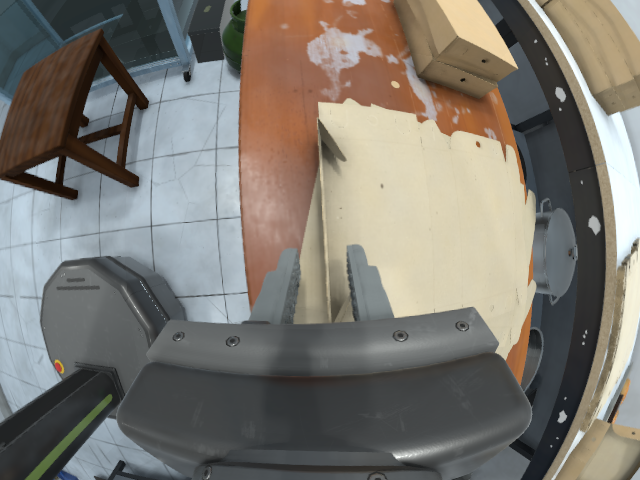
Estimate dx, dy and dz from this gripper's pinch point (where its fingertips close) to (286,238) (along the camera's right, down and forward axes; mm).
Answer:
(-32, -14, 58)

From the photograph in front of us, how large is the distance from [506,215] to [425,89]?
204 mm

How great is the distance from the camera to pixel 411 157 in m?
0.248

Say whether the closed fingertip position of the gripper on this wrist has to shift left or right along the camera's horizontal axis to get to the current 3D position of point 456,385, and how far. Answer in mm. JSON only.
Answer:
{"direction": "right", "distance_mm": 31}

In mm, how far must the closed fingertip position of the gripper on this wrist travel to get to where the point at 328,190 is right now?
88

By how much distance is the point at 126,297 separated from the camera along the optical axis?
47.5 cm

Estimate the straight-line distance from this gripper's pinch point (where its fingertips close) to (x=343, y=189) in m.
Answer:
0.093

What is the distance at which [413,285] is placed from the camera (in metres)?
0.243

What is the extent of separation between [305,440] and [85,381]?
742 mm

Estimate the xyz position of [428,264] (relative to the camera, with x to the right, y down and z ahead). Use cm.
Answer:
(11.6, 2.6, 24.7)

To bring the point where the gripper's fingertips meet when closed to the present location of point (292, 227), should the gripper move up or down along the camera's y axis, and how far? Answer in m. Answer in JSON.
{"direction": "up", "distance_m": 0.024}

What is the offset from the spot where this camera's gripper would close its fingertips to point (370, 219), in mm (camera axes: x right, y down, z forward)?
(47, -33, 72)

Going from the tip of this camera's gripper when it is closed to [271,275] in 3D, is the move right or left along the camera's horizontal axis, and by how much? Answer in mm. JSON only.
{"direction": "left", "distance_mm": 28}

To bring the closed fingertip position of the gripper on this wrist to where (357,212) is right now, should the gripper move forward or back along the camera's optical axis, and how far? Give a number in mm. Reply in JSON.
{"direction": "forward", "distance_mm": 70}

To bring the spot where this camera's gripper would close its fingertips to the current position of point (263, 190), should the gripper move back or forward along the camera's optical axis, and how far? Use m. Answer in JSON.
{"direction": "forward", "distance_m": 0.055}

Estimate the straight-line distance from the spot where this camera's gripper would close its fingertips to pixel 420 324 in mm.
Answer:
99

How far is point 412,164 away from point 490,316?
22.4cm

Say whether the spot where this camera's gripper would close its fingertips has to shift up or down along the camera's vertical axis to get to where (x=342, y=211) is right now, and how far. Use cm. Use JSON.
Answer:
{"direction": "up", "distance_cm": 4.0}

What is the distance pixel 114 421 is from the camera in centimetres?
62.4

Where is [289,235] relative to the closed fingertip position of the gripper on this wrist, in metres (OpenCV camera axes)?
(-0.029, -0.017, 0.058)
